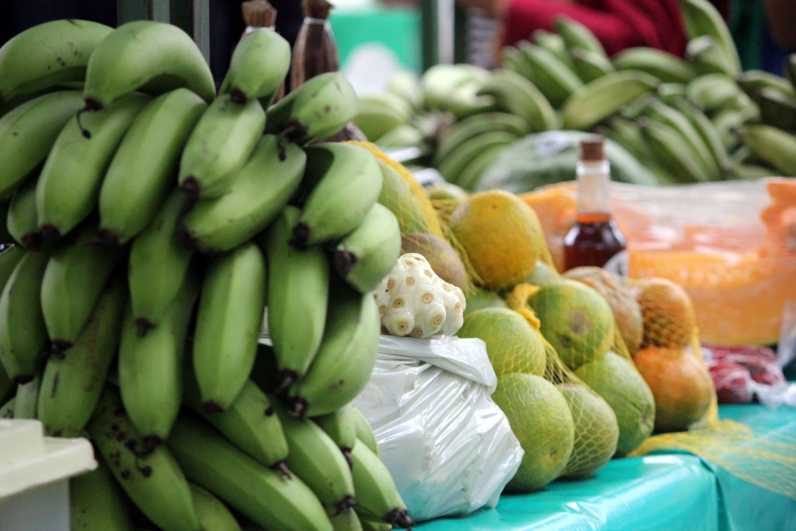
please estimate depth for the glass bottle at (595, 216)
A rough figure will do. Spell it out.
One hundred thirty-seven centimetres.

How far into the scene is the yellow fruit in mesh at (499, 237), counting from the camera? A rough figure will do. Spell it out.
One hundred twelve centimetres.

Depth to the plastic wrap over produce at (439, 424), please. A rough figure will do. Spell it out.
Ninety-two centimetres.

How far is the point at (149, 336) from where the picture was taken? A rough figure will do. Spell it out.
Seventy-six centimetres.

